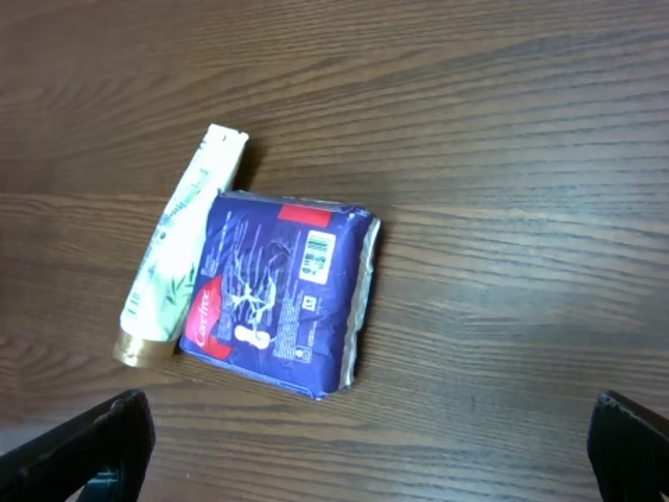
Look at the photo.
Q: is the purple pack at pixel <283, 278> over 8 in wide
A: No.
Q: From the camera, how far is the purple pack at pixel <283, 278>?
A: 30.1 cm.
